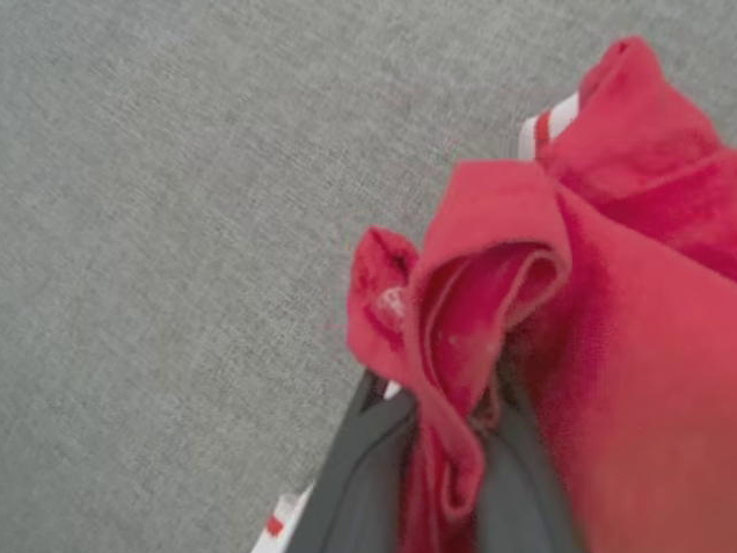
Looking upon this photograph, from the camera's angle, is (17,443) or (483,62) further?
(17,443)

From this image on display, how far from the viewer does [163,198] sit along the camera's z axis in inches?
6.36

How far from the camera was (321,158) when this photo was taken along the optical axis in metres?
0.146

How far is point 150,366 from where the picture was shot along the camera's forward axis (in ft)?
0.530

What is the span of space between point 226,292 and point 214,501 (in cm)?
5.3

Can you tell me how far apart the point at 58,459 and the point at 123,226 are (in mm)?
70

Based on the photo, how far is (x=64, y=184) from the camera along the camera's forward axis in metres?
0.175

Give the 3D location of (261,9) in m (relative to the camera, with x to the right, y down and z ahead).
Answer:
(-0.030, -0.074, 0.157)

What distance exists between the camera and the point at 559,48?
0.426 feet

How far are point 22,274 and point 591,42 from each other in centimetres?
17.4

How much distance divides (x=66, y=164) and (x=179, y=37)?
50 millimetres

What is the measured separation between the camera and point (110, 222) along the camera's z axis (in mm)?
168

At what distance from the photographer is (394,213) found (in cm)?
13.8

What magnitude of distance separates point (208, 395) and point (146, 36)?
10.5 cm

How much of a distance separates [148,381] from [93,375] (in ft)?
0.064

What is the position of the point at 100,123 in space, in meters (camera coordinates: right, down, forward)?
(-0.078, -0.045, 0.171)

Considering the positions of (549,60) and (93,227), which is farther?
(93,227)

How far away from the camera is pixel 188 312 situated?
0.157 metres

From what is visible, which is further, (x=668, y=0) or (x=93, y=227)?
(x=93, y=227)

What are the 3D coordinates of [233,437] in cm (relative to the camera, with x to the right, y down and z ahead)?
(-3.3, 4.0, 15.2)

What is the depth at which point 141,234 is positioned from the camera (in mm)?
163
